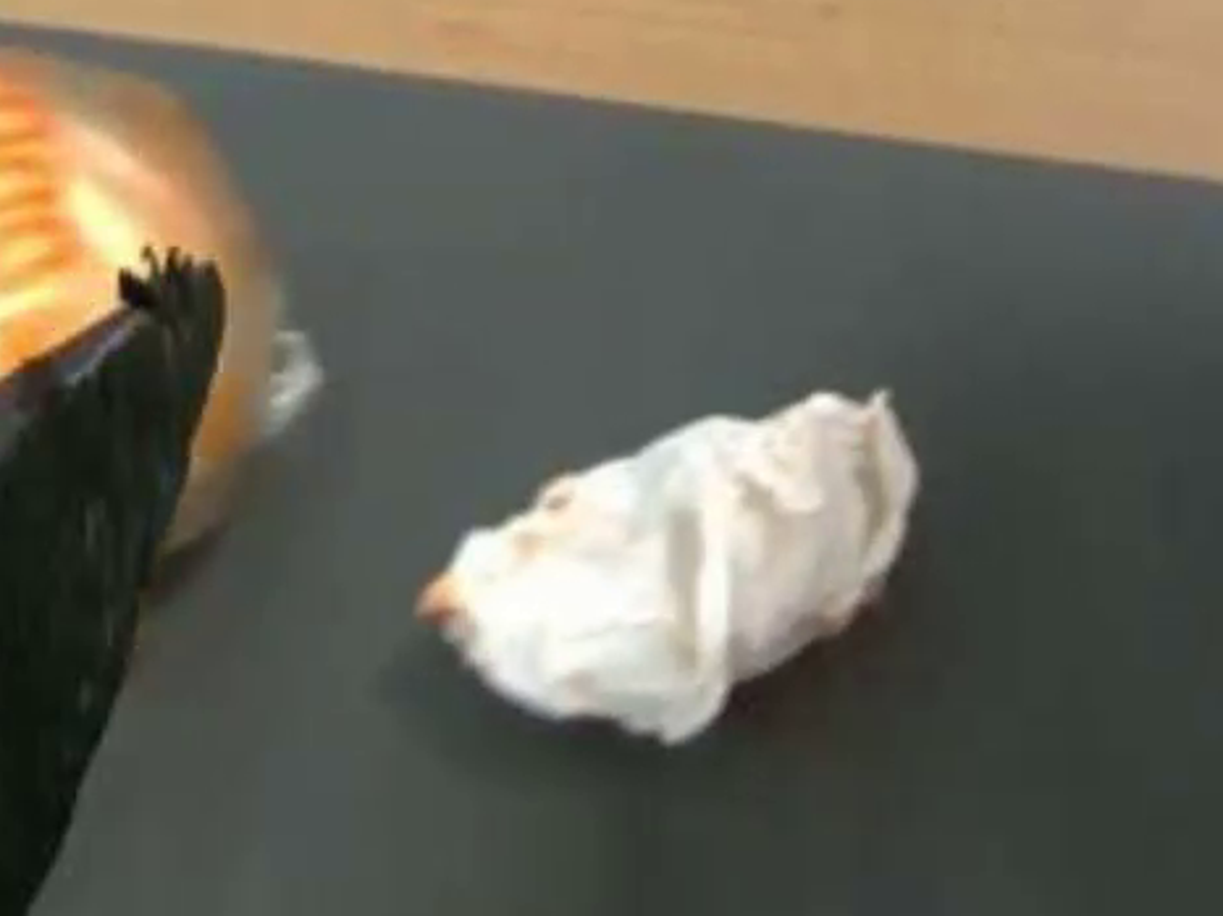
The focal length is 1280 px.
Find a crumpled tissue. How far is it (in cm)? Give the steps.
Pixel: (683, 565)
Edges: (493, 689), (903, 434)
Size in pixels = √((903 - 493)² + (689 - 434)²) = 483 px
Physical size ≈ 7.8 cm
Depth = focal length × physical size / size in pixels = 1280 × 7.8 / 483 = 20.7 cm
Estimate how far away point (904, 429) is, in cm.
25.6
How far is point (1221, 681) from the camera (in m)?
0.224
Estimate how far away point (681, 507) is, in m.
0.200
